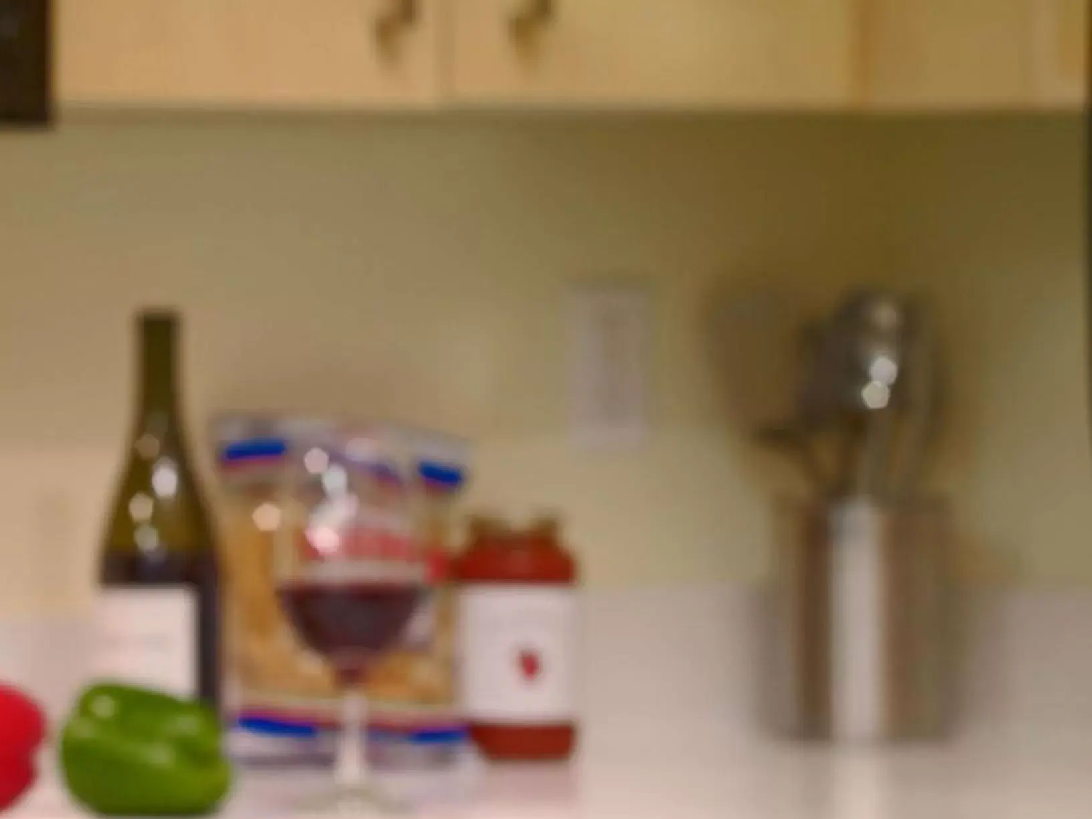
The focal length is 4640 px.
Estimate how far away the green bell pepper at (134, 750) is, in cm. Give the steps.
Edge pixels: (57, 751), (226, 751)
Physical span ≈ 10.1 cm
Span in the image = 226 − 57 = 169 px
Distance = focal length × physical span / span in the image = 4640 × 10.1 / 169 = 277.3 cm
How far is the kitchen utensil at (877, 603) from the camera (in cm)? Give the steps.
Edge pixels: (866, 497), (866, 743)
Physical span ≈ 16.7 cm
Span in the image = 743 − 497 = 246 px
Distance = focal length × physical span / span in the image = 4640 × 16.7 / 246 = 315.0 cm
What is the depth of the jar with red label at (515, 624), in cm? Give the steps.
Edge pixels: (512, 524), (512, 761)
Physical span ≈ 15.5 cm
Span in the image = 761 − 524 = 237 px
Distance = focal length × physical span / span in the image = 4640 × 15.5 / 237 = 303.5 cm
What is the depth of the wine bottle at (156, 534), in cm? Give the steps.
Edge pixels: (161, 308), (161, 691)
Physical span ≈ 24.0 cm
Span in the image = 691 − 308 = 383 px
Distance = focal length × physical span / span in the image = 4640 × 24.0 / 383 = 290.8 cm
